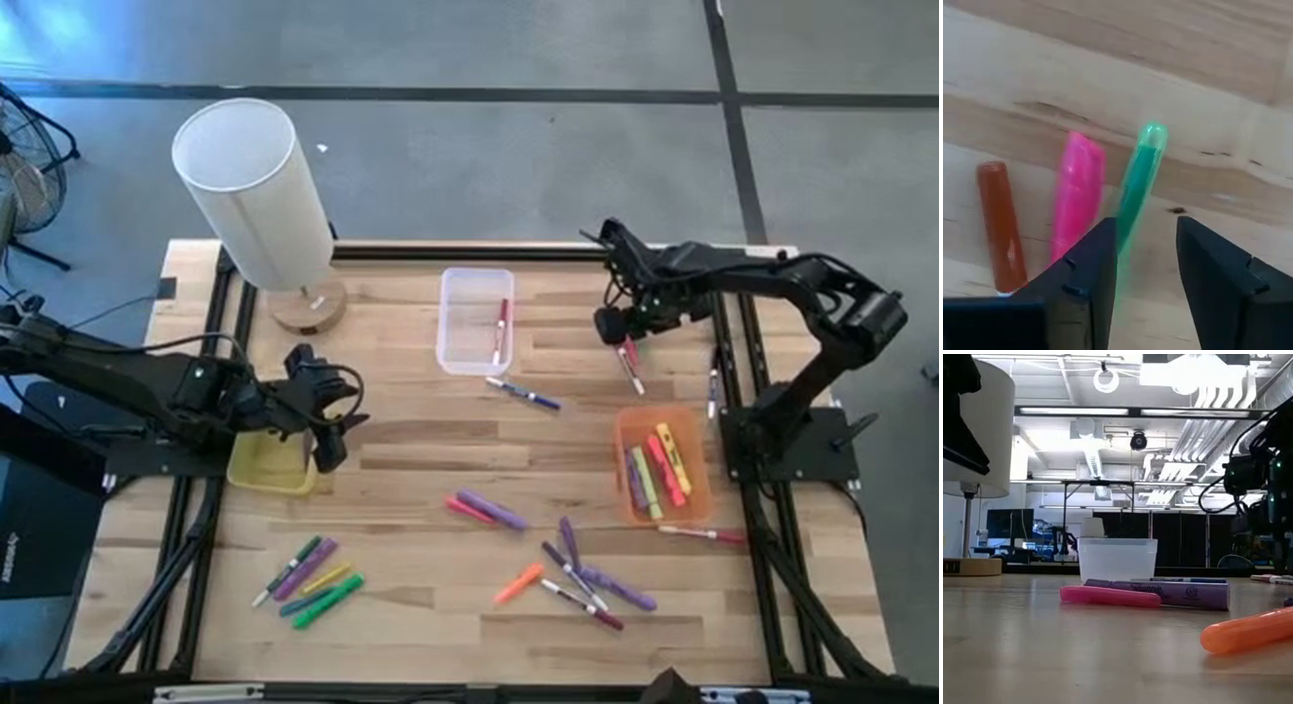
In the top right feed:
In the end effector frame, the vertical misalignment between the approach axis and the green marker near (1136, 191) is 0.9 cm up.
Along the tool axis, the pink marker near (1075, 195) sits beyond the tool tip by 0.6 cm.
To point right at the red marker near (1002, 228), I need to shift 5.3 cm to the left and 0.2 cm down.
The up/down move of the end effector in its own frame that lines it up with the pink marker near (1075, 195) is 1.0 cm up.
